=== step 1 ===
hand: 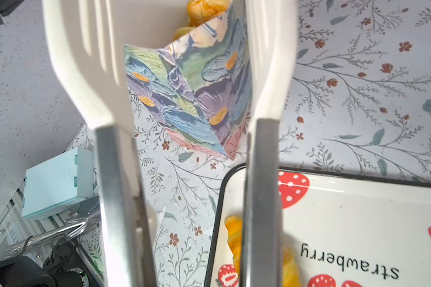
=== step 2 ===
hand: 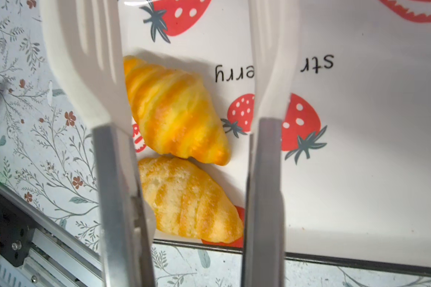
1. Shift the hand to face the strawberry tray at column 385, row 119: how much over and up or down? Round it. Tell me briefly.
About 16cm right and 1cm up.
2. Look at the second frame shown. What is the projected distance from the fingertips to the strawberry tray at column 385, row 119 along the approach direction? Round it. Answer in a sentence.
That'd be 13cm.
